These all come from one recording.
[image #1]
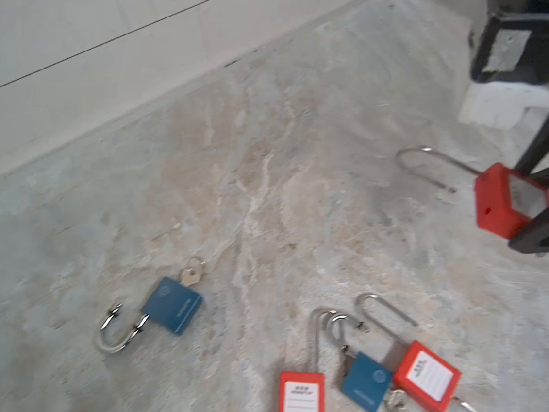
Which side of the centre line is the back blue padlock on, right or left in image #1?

left

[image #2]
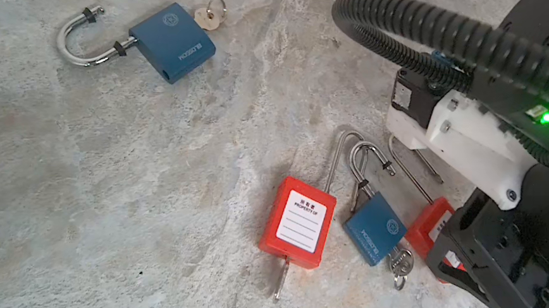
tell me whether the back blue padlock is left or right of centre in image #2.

right

